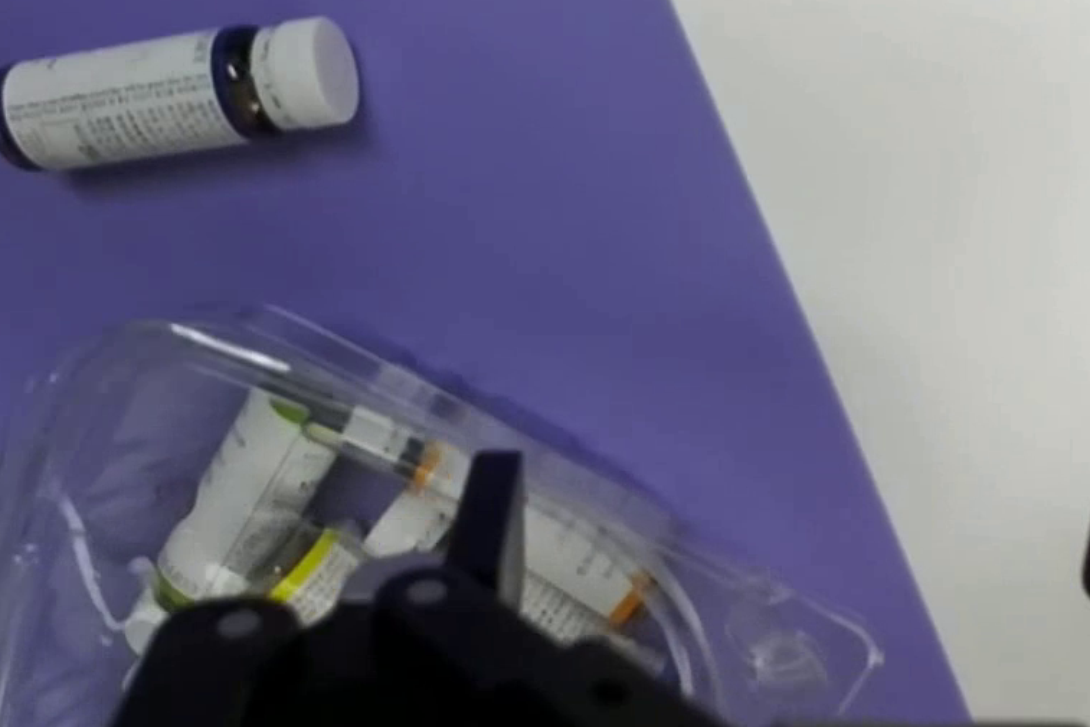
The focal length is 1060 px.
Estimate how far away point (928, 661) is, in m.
0.25
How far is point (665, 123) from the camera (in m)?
0.23
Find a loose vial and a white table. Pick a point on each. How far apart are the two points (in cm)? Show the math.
Loose vial: pixel (136, 98), depth ≈ 22.1 cm
White table: pixel (912, 138), depth ≈ 21.7 cm
Difference across the image ≈ 16.1 cm
Depth difference = 22.1 − 21.7 = 0.4 cm
Straight-line distance = √(difference across the image² + depth difference²) = √(16.1² + 0.4²) = 16.1 cm
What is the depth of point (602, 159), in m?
0.23
